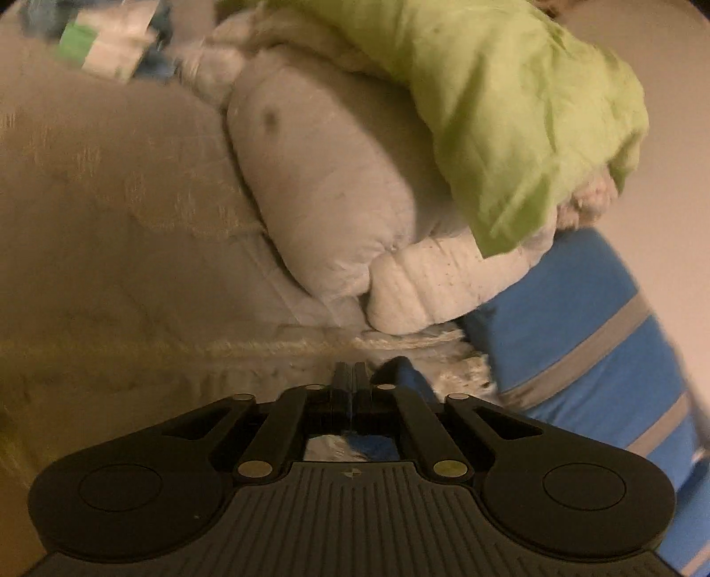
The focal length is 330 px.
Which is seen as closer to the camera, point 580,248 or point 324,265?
point 324,265

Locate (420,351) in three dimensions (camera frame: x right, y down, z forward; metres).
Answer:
(0.075, 0.065, 0.358)

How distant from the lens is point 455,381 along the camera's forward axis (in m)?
0.356

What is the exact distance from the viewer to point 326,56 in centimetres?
24.7

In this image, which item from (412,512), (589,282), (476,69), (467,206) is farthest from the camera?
(589,282)

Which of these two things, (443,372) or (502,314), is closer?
(443,372)

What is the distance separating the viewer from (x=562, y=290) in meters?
0.427

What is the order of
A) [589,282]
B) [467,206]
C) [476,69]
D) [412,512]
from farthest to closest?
[589,282], [467,206], [476,69], [412,512]

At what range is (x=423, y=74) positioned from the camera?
7.14 inches

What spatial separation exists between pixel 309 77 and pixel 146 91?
8.77 inches

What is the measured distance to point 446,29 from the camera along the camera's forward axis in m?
0.155

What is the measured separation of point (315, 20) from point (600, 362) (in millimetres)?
583

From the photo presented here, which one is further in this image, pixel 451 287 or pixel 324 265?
pixel 451 287

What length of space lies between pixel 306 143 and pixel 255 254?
10.2 centimetres

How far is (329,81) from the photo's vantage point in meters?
0.242

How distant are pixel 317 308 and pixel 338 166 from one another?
12.6cm

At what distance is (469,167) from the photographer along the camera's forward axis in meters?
0.196

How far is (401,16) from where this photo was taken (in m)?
0.164

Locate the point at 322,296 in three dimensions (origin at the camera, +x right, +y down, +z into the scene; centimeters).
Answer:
(-2.8, 0.3, 29.0)

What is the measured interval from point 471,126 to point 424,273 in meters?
0.167

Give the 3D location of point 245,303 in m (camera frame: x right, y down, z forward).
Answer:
(-0.080, 0.007, 0.234)

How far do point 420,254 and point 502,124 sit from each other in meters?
0.159

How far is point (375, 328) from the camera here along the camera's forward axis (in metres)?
0.339
